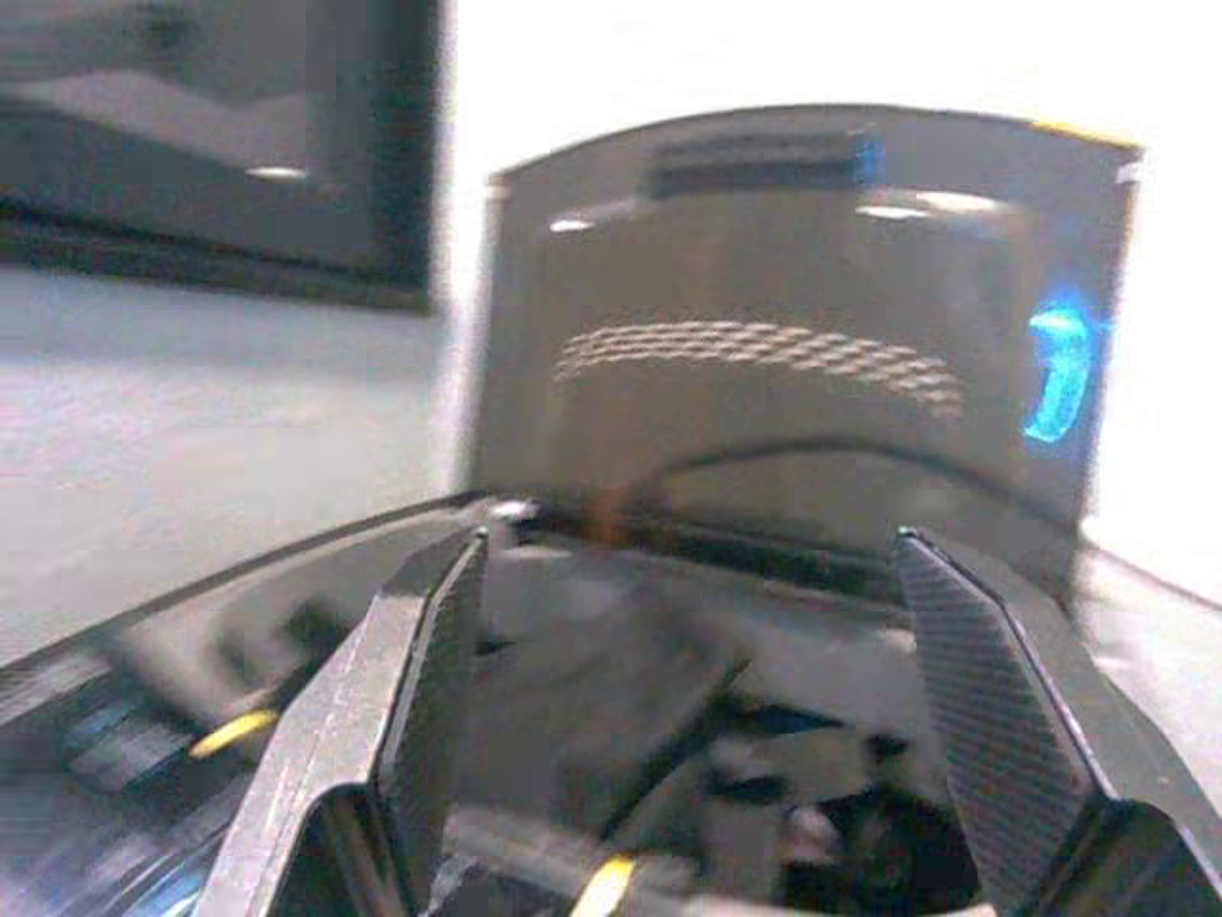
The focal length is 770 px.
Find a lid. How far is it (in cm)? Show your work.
Location: (816, 325)
Edge pixels: (494, 272), (1102, 367)
Size in the image = sqrt((1102 - 494)**2 + (367 - 272)**2) = 615 px
Real size ~ 40.9 cm
Depth = focal length * real size / size in the image = 770 * 40.9 / 615 = 51.2 cm
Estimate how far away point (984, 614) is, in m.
0.09
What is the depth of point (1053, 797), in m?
0.07
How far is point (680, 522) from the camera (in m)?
0.54
